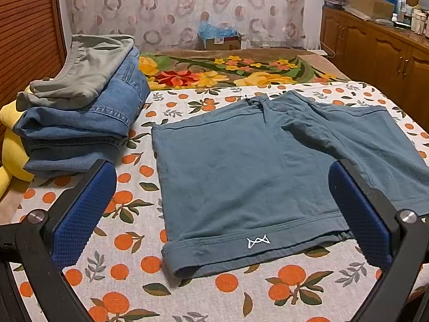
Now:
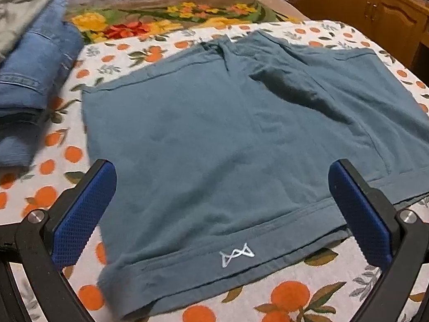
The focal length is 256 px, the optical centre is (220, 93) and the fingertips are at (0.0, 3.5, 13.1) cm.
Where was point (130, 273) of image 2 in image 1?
[186, 245]
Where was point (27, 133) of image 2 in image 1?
[110, 152]
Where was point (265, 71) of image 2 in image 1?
[293, 124]
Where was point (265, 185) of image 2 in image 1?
[284, 201]
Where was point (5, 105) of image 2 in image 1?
[98, 129]
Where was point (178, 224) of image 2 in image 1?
[222, 219]
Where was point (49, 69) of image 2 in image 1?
[132, 108]
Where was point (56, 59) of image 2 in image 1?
[137, 101]
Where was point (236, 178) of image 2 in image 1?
[264, 195]
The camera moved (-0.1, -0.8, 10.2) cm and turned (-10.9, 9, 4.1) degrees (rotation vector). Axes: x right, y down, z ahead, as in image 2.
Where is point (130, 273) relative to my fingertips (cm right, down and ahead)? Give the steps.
In image 1: (186, 245)
Lens distortion: too large to triangulate
Depth by eye ≈ 12.6 cm
Right of the camera ≈ -5.8 cm
Down from the camera ≈ 11.5 cm
From the fingertips = (right, down, depth) − fingertips = (-5.8, 11.5, 12.6) − (0.0, 3.5, 13.1) = (-5.8, 8.0, -0.5) cm
Between the fingers? no
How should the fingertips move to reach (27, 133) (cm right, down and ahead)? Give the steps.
In image 1: (110, 152)
Lens distortion: too large to triangulate
Depth by eye ≈ 20.1 cm
Right of the camera ≈ -19.5 cm
Down from the camera ≈ 4.1 cm
From the fingertips = (right, down, depth) − fingertips = (-19.5, 4.1, 20.1) − (0.0, 3.5, 13.1) = (-19.5, 0.6, 7.0) cm
Between the fingers? no
